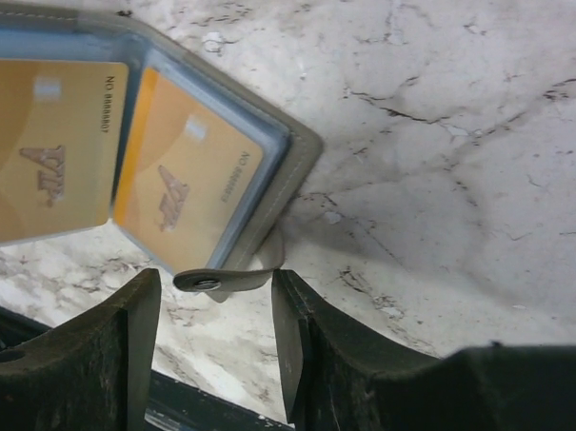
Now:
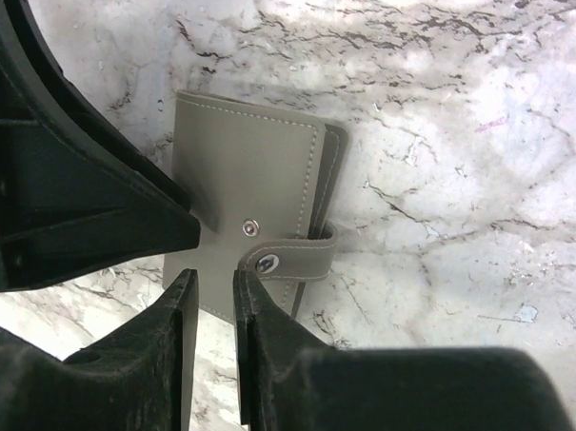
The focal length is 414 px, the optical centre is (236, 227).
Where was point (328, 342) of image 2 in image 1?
[367, 304]
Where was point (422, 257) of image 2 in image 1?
[452, 170]
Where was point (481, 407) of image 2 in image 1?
on the gripper
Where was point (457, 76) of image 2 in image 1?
out of view
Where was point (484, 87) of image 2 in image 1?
out of view
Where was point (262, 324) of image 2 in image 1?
on the gripper
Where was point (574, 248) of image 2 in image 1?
out of view
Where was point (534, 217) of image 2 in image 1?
out of view
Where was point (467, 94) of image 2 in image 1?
out of view
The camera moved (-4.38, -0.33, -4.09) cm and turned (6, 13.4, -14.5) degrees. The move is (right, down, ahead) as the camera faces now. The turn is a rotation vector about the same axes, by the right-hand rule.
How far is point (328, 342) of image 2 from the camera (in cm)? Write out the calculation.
Same point in image 1: (367, 304)
Lens distortion: small
Without the rotation = (367, 304) rotated by (-6, -13.4, 14.5) degrees = (241, 364)
Shift in x = 241 - 328 = -87 px
Pixels from centre = 241 - 236 = 5 px
Depth = (focal length × move right - pixels from centre × move ahead) / shift = (414 × (-4.38) - 5 × (-4.09)) / (-87) = (-1813.32 - (-20.45)) / (-87) = -1792.87 / (-87) = 20.6 cm
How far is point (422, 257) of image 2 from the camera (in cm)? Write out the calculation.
Same point in image 1: (452, 170)
Lens distortion: small
Without the rotation = (452, 170) rotated by (-6, -13.4, 14.5) degrees = (342, 256)
Shift in x = 342 - 422 = -80 px
Pixels from centre = 342 - 236 = 106 px
Depth = (focal length × move right - pixels from centre × move ahead) / shift = (414 × (-4.38) - 106 × (-4.09)) / (-80) = (-1813.32 - (-433.54)) / (-80) = -1379.78 / (-80) = 17.2 cm
